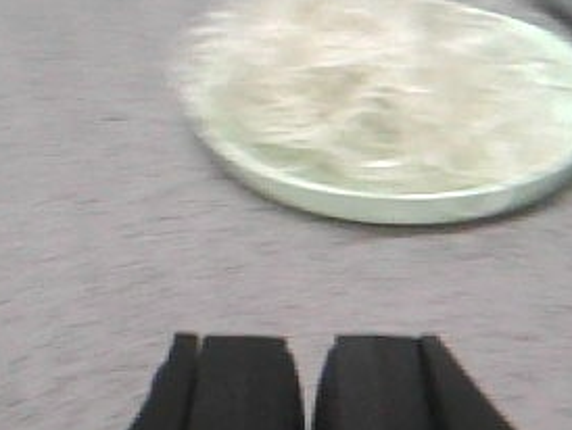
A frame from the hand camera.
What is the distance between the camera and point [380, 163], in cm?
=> 38.7 cm
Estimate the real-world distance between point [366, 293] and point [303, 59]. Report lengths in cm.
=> 9.2 cm
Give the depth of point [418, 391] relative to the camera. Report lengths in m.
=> 0.106 m
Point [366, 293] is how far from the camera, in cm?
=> 37.0 cm
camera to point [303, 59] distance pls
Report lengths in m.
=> 0.387 m
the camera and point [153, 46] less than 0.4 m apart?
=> No
